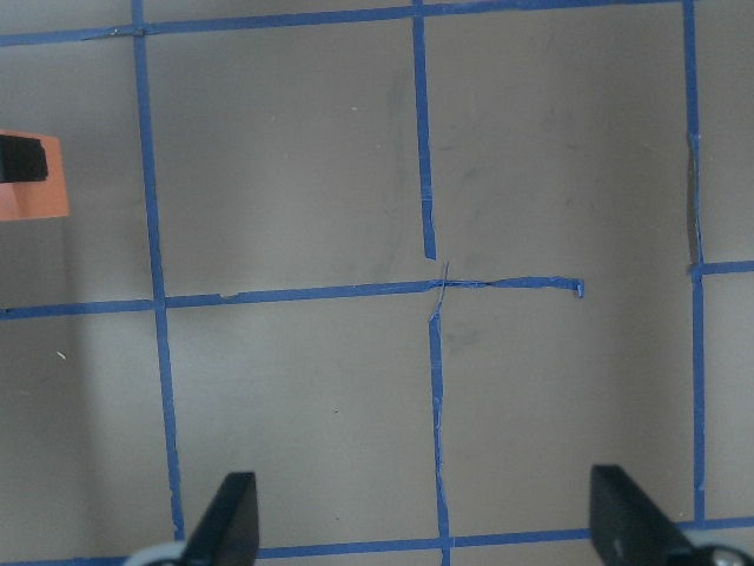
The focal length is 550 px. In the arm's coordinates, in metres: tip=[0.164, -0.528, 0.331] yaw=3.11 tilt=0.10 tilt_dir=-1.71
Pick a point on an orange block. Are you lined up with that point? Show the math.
Orange block: pixel (40, 199)
Spot straight below the gripper: (392, 348)
Error right in the picture ≈ -0.244 m
Error up in the picture ≈ 0.124 m
Picture right, in the arm's axes = (cos(yaw), sin(yaw)) = (cos(3.11), sin(3.11)) = (-1.000, 0.032)
Picture up, in the arm's axes = (-sin(yaw), cos(yaw)) = (-0.032, -1.000)
Move = error right · picture right + error up · picture up = -0.244 · (-1.000, 0.032) + 0.124 · (-0.032, -1.000) = (0.240, -0.132) m
New position = tip + move = (0.164, -0.528) + (0.240, -0.132) = (0.404, -0.660) m
Length of the move = √(0.240² + (-0.132)²) = 0.274 m
Lined up (within 0.02 m)? 0.274 ≥ 0.02, so no
